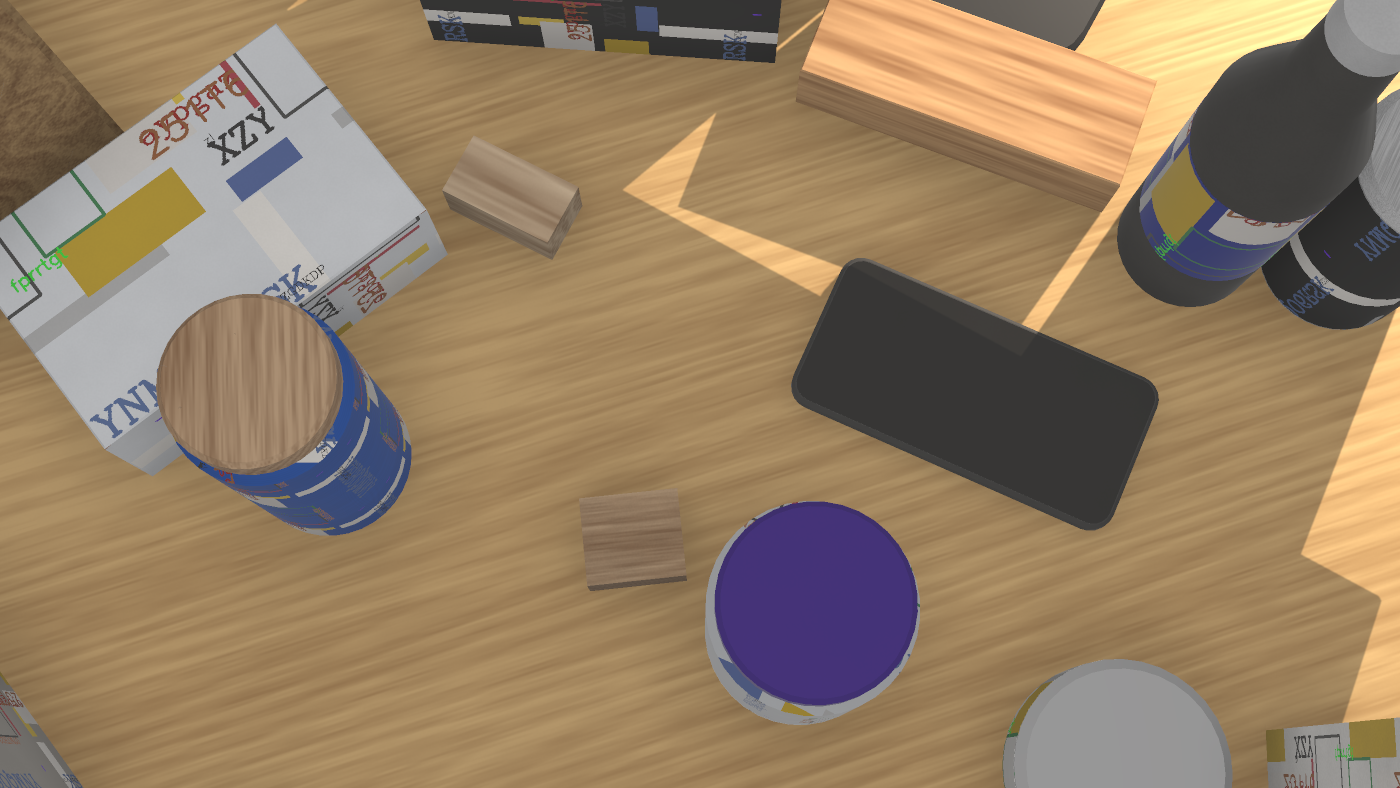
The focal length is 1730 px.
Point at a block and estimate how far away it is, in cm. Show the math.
Position in the image: (512, 197)
Edge pixels: (455, 168), (570, 226)
Apparent size = √((570 − 455)² + (226 − 168)²) = 129 px
Actual size ≈ 5.5 cm
Depth = focal length × actual size / apparent size = 1730 × 5.5 / 129 = 73.8 cm
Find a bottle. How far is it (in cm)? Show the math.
Position in the image: (1261, 156)
Edge pixels: (1213, 87), (1329, 203)
Apparent size = √((1329 − 1213)² + (203 − 87)²) = 164 px
Actual size ≈ 5.8 cm
Depth = focal length × actual size / apparent size = 1730 × 5.8 / 164 = 61.2 cm
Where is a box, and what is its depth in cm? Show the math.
Position in the image: (205, 234)
Edge pixels: (46, 370), (363, 133)
Apparent size = √((363 − 46)² + (370 − 133)²) = 396 px
Actual size ≈ 15.5 cm
Depth = focal length × actual size / apparent size = 1730 × 15.5 / 396 = 67.7 cm
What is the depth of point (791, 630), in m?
0.599
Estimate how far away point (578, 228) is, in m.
0.755
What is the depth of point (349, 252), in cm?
68.8
